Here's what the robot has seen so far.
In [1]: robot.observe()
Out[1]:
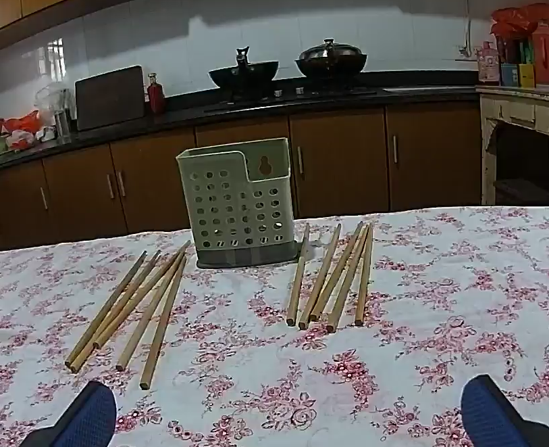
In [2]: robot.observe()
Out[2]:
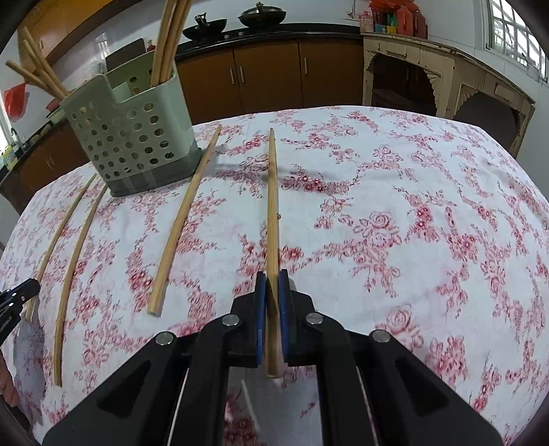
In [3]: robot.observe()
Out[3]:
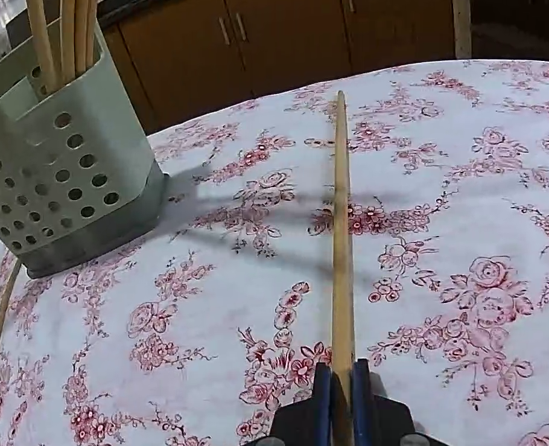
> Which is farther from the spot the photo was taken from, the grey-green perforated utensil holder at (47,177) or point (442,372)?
It would be the grey-green perforated utensil holder at (47,177).
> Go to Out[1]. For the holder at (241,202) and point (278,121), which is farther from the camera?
Point (278,121) lies farther out.
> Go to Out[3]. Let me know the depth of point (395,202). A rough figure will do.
The depth is 19 cm.
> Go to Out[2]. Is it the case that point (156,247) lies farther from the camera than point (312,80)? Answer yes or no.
no
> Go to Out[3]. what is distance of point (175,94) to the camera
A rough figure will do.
That's 133 cm.
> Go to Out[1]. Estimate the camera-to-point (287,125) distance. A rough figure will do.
Approximately 162 cm.
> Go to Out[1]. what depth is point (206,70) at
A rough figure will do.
About 211 cm.
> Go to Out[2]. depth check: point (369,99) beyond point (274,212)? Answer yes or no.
yes
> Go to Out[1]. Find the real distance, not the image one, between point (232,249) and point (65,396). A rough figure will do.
approx 27 cm
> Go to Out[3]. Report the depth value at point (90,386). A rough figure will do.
About 15 cm.
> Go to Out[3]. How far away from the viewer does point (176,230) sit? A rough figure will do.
About 22 cm from the camera.
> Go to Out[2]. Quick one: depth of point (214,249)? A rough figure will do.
Its depth is about 15 cm.
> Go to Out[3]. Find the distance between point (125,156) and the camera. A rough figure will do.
About 21 cm from the camera.
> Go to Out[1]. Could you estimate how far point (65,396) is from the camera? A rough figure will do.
Maybe 30 cm.
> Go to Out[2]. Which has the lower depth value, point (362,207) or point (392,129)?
Going with point (362,207).
